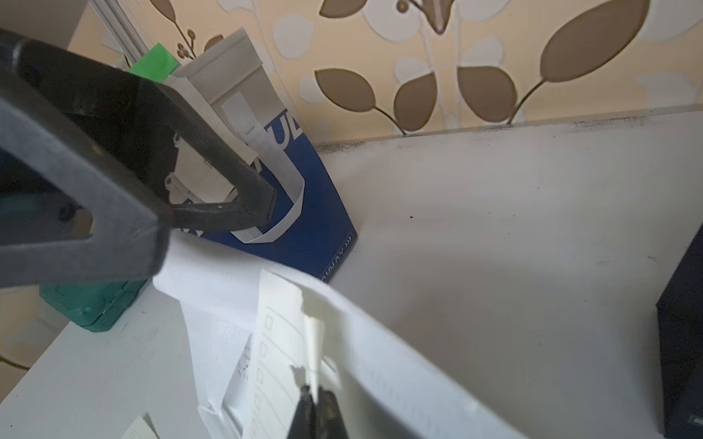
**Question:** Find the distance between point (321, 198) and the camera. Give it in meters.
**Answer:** about 0.401 m

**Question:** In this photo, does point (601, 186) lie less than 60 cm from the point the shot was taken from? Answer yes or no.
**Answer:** yes

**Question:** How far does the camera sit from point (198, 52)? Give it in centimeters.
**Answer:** about 60.2 cm

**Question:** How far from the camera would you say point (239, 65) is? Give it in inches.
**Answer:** about 12.4 in

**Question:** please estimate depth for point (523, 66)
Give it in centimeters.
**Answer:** about 48.9 cm

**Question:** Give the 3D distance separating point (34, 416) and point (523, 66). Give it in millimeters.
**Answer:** about 818 mm

